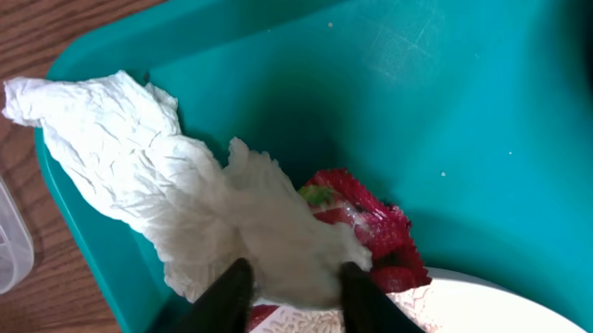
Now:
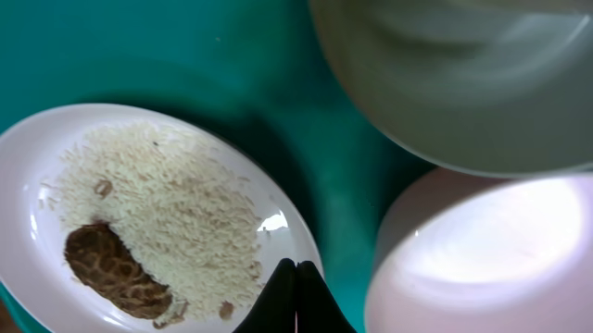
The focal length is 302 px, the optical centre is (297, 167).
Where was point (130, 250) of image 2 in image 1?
out of view
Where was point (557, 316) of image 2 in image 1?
out of view
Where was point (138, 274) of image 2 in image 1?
out of view
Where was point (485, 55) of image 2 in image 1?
out of view
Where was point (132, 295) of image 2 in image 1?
out of view
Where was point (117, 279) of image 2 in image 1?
out of view
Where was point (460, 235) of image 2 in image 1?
out of view
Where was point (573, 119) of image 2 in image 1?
out of view
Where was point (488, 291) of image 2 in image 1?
out of view
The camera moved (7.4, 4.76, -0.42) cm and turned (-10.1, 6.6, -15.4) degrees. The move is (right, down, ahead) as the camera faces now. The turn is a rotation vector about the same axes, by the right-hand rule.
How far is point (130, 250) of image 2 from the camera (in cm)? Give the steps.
Match in image 1: out of view, so can't triangulate
Depth ≈ 16.0 cm
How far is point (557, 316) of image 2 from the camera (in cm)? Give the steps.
Match in image 1: out of view, so can't triangulate
Depth ≈ 15.7 cm
